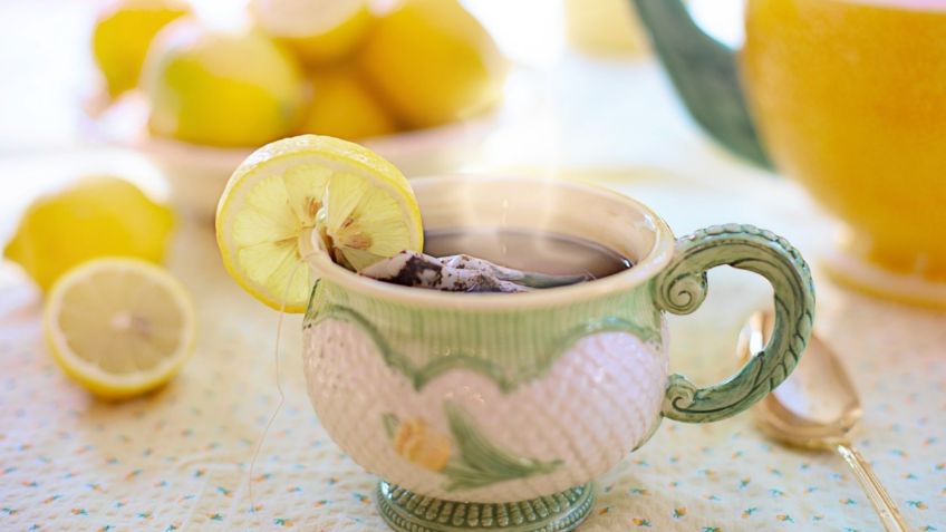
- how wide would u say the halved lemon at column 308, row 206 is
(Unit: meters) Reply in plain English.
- A grasp on the halved lemon at column 308, row 206 requires a jaw opening of about 0.059 meters.
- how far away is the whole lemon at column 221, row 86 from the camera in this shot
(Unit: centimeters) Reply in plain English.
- The distance between the lens and the whole lemon at column 221, row 86 is 64.3 centimeters.
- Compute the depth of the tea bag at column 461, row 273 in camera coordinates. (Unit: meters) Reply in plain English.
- The tea bag at column 461, row 273 is at a depth of 0.436 meters.
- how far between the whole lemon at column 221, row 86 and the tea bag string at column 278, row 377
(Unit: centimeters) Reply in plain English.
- The direct distance between the whole lemon at column 221, row 86 and the tea bag string at column 278, row 377 works out to 22.6 centimeters.
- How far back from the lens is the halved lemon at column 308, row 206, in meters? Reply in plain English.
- The halved lemon at column 308, row 206 appears at a camera distance of 0.451 meters.
